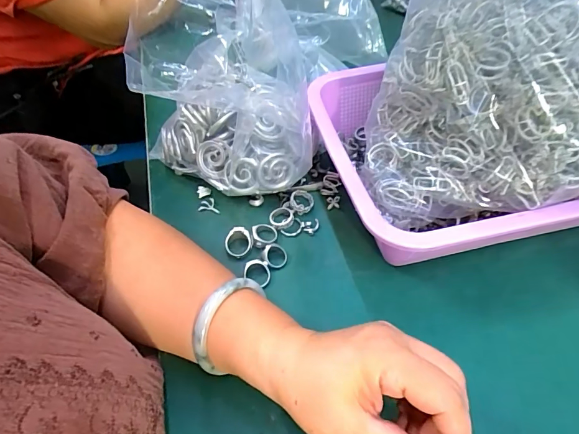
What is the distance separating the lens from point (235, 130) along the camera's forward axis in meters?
0.375

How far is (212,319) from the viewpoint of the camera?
24.9 cm

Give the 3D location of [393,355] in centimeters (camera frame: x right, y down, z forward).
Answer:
(5.4, 7.2, 20.0)

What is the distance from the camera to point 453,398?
0.188 meters

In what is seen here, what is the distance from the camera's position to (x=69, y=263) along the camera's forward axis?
0.239m

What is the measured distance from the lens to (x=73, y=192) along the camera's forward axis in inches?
9.64

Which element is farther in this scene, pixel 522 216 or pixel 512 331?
pixel 512 331

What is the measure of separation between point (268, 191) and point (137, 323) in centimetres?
17.4

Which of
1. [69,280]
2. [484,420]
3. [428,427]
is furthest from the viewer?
[484,420]

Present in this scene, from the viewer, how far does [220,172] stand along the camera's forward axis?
376 mm

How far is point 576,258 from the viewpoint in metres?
0.346

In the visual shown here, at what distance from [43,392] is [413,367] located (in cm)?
17.2

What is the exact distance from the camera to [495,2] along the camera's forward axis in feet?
0.946

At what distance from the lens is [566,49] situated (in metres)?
0.250

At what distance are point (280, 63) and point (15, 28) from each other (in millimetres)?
493

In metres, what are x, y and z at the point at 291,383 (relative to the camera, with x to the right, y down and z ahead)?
(0.001, 0.095, 0.217)

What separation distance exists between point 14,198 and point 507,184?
30.6cm

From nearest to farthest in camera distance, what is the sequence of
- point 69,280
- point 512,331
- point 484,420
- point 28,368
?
point 28,368 → point 69,280 → point 484,420 → point 512,331

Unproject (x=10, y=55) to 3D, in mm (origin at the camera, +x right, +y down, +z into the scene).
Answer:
(-499, -289, 673)

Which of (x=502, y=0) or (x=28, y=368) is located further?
(x=502, y=0)

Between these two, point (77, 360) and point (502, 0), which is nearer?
point (77, 360)

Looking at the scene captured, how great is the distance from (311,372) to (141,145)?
2.413 feet

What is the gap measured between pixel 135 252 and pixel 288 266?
0.429 ft
